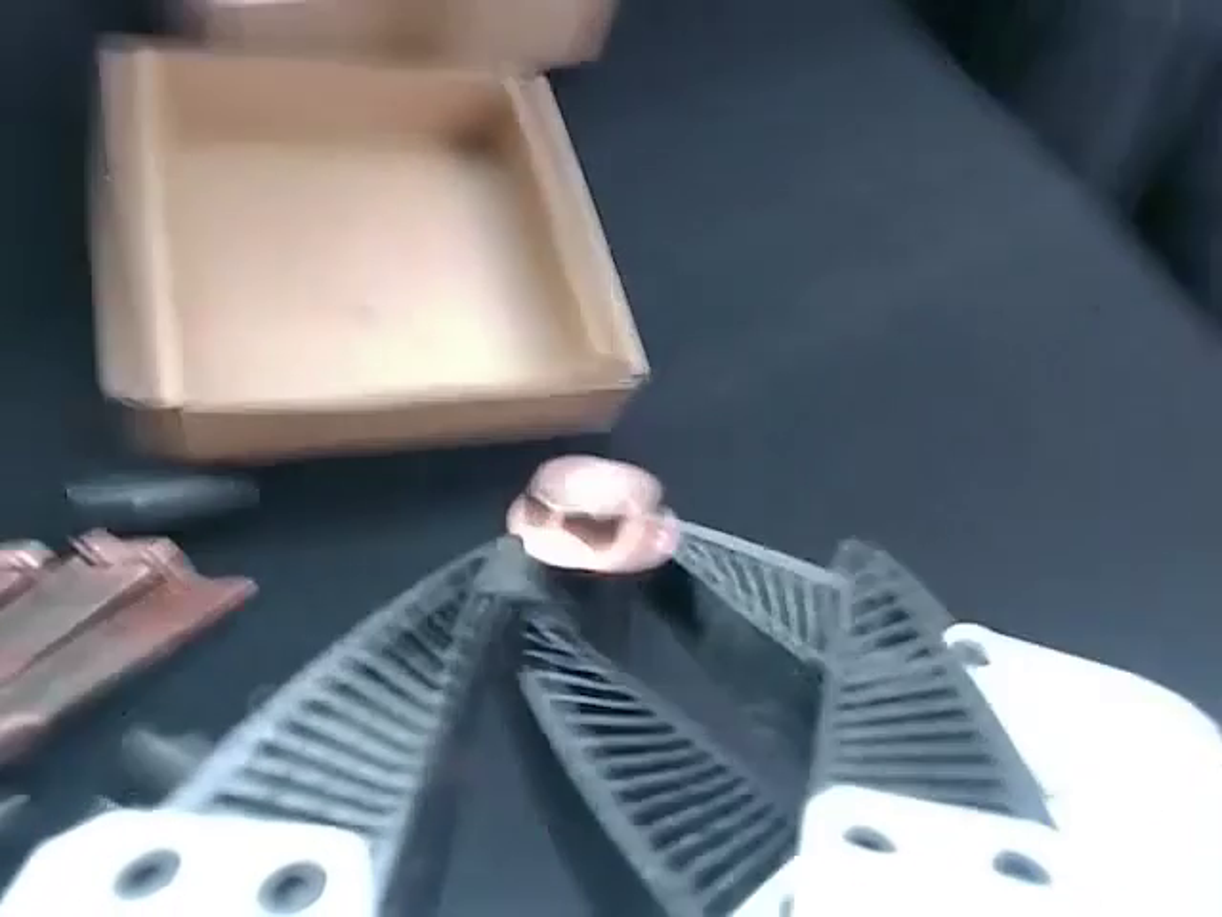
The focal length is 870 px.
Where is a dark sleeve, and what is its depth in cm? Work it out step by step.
Pixel: (163, 497)
Opposite edges: (162, 476), (162, 526)
Apparent size = 526 - 476 = 50 px
Real size ≈ 1.5 cm
Depth = focal length · real size / apparent size = 870 · 1.5 / 50 = 26.1 cm
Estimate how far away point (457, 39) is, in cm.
34.5
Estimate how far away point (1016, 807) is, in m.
0.081
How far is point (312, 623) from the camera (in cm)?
25.1
